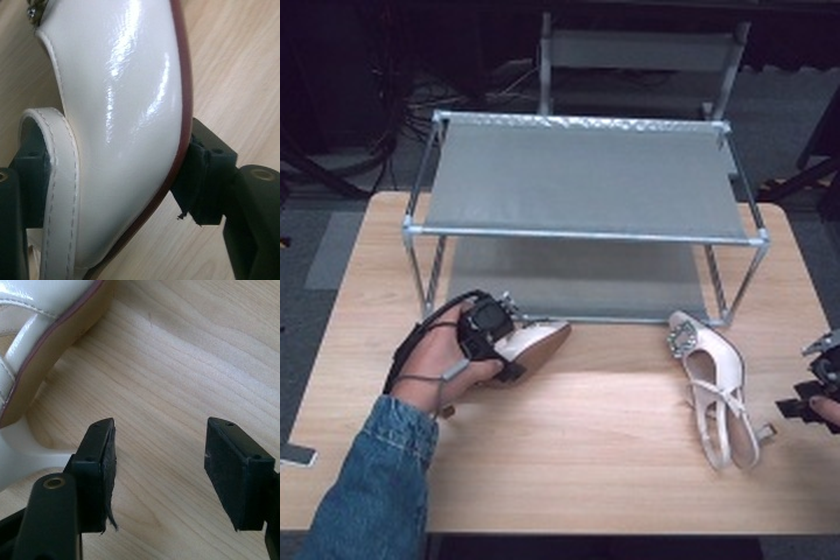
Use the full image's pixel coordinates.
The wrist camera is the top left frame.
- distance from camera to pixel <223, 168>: 3.3 in.
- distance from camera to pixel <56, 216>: 2.8 in.
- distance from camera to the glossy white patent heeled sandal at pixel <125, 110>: 2.9 in.
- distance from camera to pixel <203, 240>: 5.9 in.
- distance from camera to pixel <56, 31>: 3.0 in.
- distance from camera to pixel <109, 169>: 2.9 in.
